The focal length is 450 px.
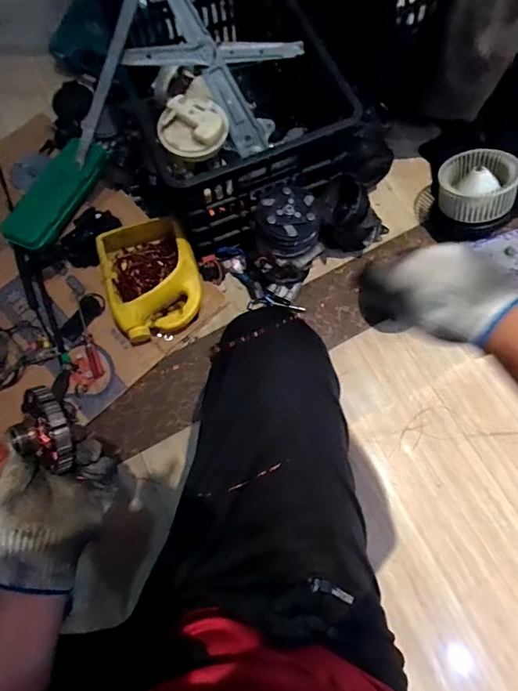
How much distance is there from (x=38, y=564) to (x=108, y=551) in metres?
0.492

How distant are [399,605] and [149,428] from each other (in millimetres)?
537

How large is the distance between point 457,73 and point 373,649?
0.898 metres

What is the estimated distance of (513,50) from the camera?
2.590 ft

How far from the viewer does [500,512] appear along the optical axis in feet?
2.630

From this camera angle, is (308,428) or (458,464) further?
(458,464)

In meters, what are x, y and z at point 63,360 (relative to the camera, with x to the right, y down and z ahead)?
(-0.376, 0.029, 0.861)

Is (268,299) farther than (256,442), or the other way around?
(268,299)

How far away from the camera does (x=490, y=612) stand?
0.745m

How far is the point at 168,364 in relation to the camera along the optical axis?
89.3 cm

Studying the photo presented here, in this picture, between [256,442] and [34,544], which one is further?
[256,442]

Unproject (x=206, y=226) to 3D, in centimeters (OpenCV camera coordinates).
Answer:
(-9.8, -22.3, 84.0)

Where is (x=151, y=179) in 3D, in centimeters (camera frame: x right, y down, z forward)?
(-24.8, -38.2, 103.1)

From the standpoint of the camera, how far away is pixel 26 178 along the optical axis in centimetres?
108.6

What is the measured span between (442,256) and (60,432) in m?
0.355

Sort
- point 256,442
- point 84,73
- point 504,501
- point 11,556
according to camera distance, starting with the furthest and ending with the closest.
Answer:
point 84,73 → point 504,501 → point 256,442 → point 11,556

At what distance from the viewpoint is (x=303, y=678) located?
1.202ft

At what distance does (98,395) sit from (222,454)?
1.616 ft

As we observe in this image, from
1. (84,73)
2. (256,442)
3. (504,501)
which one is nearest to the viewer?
(256,442)

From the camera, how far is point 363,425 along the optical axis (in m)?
0.853

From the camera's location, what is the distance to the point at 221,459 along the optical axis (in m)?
0.442

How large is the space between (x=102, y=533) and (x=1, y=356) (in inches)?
14.80

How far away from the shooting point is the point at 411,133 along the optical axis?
112.7cm
